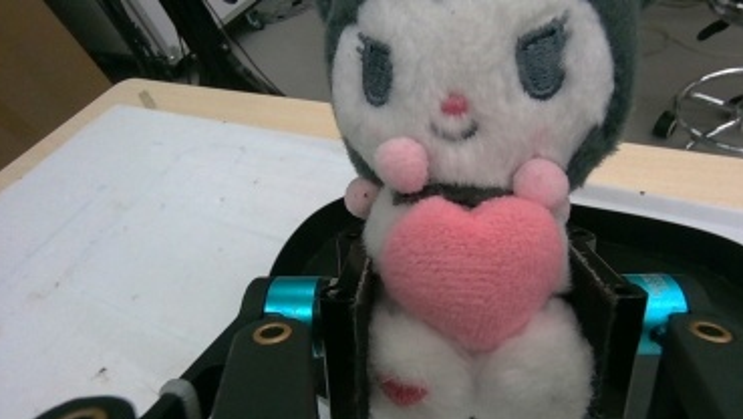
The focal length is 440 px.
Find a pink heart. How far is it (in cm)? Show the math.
Position in the image: (470, 266)
Edge pixels: (408, 213), (542, 303)
Size in pixels = sqrt((542 - 408)^2 + (303 - 213)^2) = 161 px
True size ≈ 2.9 cm
Distance = focal length * true size / size in pixels = 440 * 2.9 / 161 = 7.9 cm
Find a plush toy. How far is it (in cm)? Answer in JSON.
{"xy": [474, 190], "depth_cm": 8.1}
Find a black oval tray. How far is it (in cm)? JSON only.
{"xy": [733, 272], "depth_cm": 23.8}
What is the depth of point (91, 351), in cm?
30.4
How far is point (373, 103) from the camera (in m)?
0.080
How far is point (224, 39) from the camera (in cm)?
126.5
